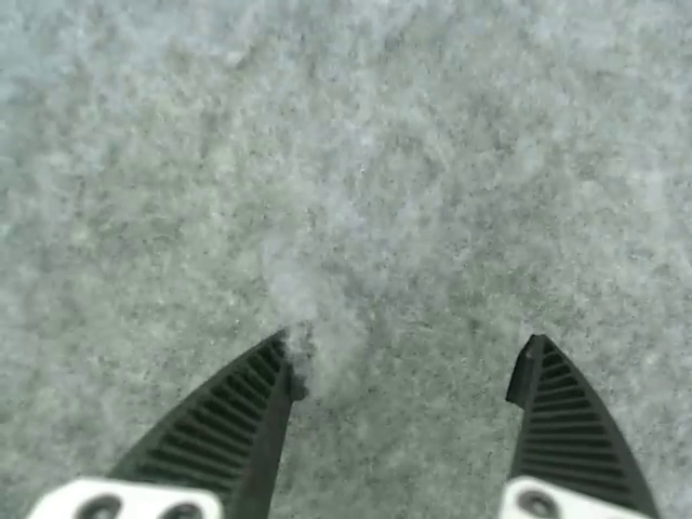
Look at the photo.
Query: How far is point 29,138 from me, looking through this camera? Report lengths in cm. Tell me briefly.
Result: Close to 11.4 cm.
Query: How much greater is the camera distance to point 403,426 than to point 42,426? Report lengths in cm. Tell me briefly.
Result: It's 2.1 cm deeper.
Query: From this vantage point, how far off is point 36,495? Report lengths in cm. Tell me briefly.
Result: Around 11.5 cm.
Query: How far apart are point 332,422 and point 328,177 in real space, point to point? Report lengths in cm. Tell me briefly.
Result: It comes to 6.6 cm.
